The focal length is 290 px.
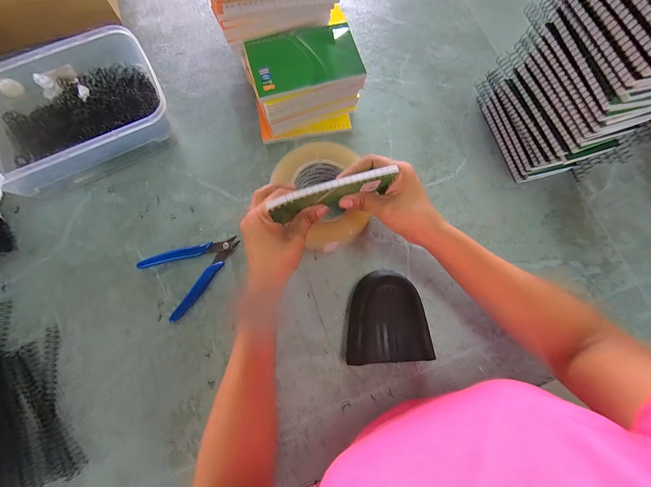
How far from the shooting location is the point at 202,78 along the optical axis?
1.491ft

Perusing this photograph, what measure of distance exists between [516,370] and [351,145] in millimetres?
369

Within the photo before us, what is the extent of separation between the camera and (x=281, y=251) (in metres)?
0.287

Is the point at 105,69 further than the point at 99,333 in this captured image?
Yes

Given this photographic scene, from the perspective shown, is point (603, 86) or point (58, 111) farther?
point (58, 111)

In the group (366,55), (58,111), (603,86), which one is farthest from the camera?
(366,55)

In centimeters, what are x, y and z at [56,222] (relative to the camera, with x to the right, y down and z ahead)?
(-36.1, -2.8, 38.6)

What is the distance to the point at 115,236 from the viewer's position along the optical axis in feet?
1.249

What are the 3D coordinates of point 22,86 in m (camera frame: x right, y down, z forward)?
(-0.407, -0.211, 0.385)

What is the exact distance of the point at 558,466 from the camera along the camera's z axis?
0.168 meters

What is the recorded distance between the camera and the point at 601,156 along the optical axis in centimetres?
38.7

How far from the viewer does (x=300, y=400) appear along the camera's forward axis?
0.339 meters

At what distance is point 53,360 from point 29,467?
10.7cm

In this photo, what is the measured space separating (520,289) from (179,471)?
0.416 meters

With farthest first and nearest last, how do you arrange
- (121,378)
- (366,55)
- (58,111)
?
(366,55) → (58,111) → (121,378)

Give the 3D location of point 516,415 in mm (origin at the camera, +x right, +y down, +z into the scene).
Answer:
(136, 123, 205)

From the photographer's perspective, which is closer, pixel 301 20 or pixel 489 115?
pixel 301 20

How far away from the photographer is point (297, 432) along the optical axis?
33.0 cm

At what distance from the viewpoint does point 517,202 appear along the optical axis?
0.408 meters

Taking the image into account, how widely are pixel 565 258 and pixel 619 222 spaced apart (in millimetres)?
108

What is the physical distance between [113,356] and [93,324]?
0.160ft

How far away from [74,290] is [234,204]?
0.726 feet

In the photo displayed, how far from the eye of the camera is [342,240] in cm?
38.3
